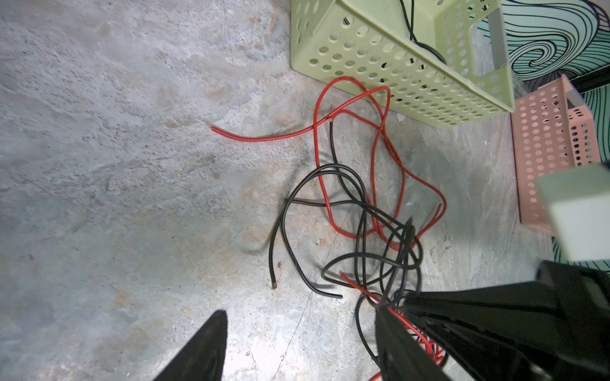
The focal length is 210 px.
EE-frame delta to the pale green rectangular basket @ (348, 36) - 0.038 m to the right, then 0.117 m up, then 0.141 m forward
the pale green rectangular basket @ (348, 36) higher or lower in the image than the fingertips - higher
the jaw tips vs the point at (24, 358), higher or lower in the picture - higher
